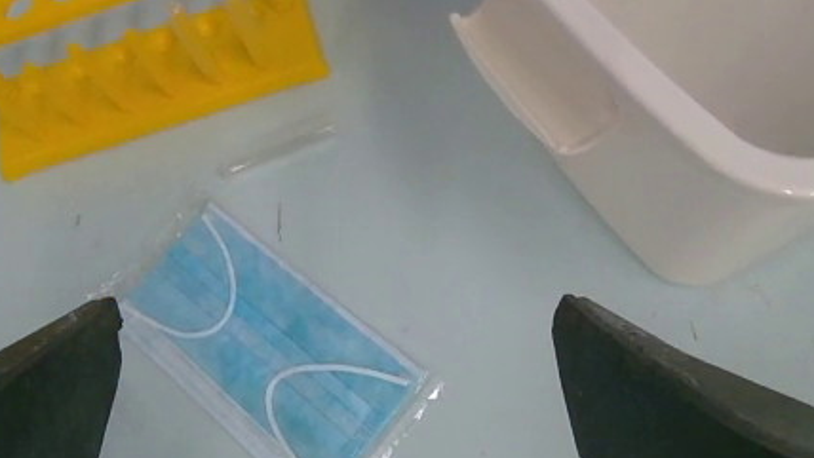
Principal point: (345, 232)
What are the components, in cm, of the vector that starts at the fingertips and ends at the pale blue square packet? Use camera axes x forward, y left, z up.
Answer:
(27.4, 3.4, -5.8)
